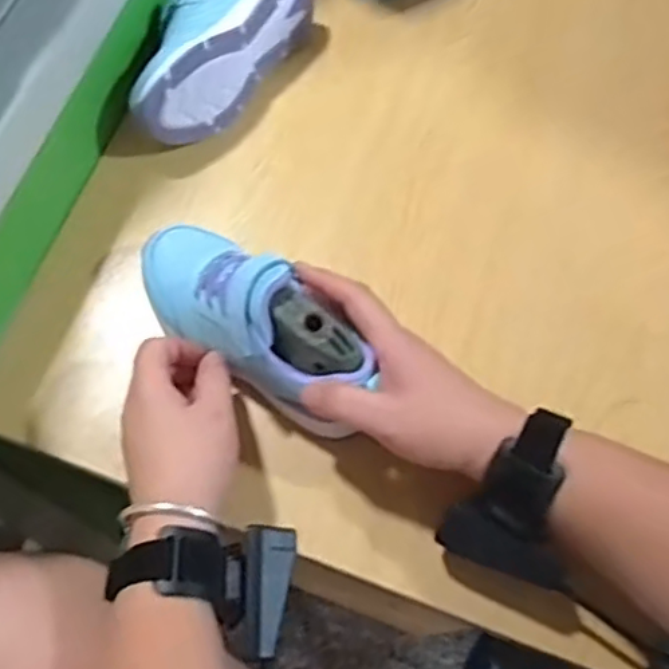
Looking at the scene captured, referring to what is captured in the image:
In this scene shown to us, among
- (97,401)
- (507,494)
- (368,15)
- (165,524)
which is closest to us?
(165,524)

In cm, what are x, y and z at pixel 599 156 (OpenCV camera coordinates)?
(21.3, -14.9, 63.8)

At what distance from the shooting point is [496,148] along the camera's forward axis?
648 mm

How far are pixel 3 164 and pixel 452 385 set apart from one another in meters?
0.32

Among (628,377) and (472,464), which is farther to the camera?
(628,377)

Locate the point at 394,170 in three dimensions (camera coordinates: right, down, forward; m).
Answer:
(0.047, -0.138, 0.628)

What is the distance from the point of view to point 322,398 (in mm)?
464

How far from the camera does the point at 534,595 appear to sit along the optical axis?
490 mm

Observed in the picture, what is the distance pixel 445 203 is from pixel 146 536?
1.175ft

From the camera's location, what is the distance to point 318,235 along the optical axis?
0.59 metres

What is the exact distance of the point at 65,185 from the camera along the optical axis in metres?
0.57

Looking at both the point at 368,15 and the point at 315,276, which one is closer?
the point at 315,276

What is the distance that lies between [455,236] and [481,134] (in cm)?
10.7

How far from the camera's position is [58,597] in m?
0.42

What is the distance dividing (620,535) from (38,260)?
0.43m

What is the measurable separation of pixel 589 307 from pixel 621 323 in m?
0.02

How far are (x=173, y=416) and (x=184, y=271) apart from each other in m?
0.12

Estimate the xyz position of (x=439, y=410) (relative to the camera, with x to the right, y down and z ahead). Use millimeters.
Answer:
(58, 42, 457)

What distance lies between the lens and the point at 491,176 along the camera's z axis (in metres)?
0.63

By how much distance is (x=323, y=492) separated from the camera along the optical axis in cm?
50.8

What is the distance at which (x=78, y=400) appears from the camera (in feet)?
1.76

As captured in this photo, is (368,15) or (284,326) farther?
(368,15)

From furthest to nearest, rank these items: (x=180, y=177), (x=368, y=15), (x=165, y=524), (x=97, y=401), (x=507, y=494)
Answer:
1. (x=368, y=15)
2. (x=180, y=177)
3. (x=97, y=401)
4. (x=507, y=494)
5. (x=165, y=524)
